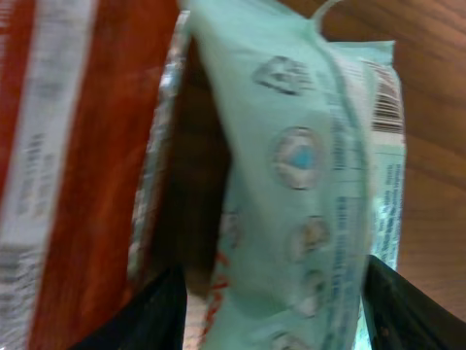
Query: If the wrist turned the camera away from the barcode at pixel x=14, y=262, would it be turning left or right?
Result: right
Query: To tow the pale green packet at pixel x=294, y=90 farther from the barcode at pixel x=14, y=262, which way should the robot drag it, right or left?
Result: right
